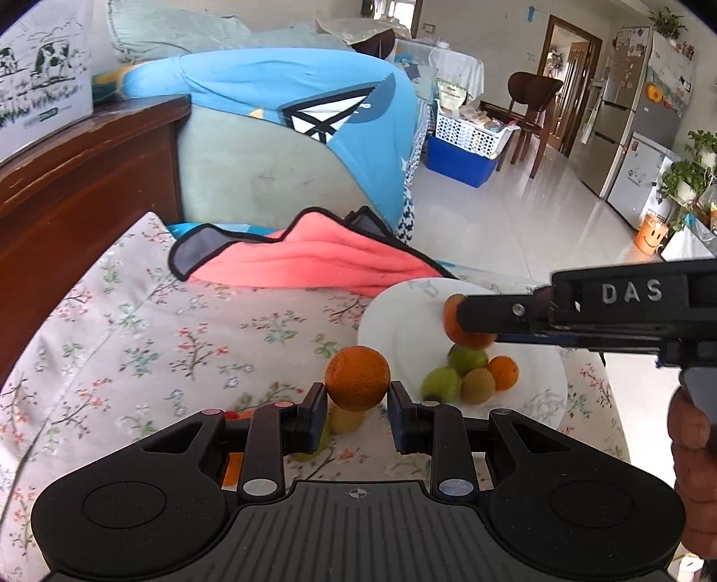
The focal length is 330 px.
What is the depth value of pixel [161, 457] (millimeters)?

64 mm.

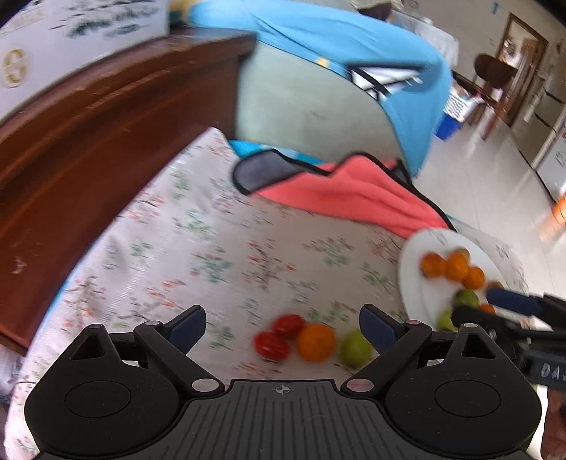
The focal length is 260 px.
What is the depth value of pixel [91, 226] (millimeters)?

202 mm.

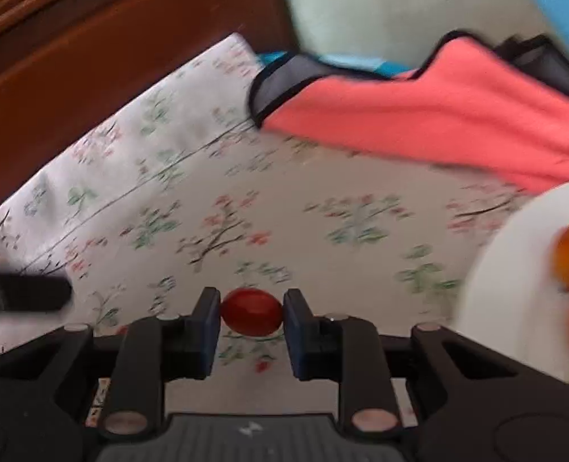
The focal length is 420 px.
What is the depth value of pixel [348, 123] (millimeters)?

261 mm.

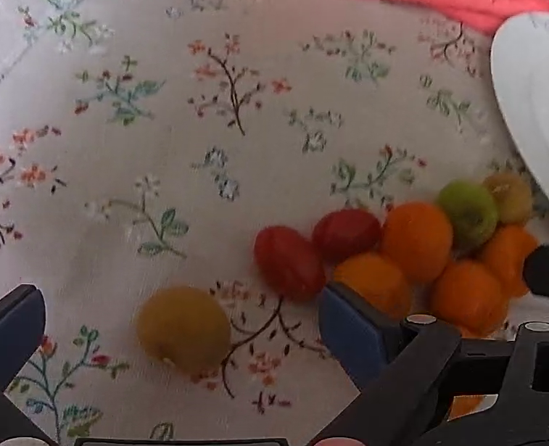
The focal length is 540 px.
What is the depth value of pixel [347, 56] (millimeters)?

276 mm.

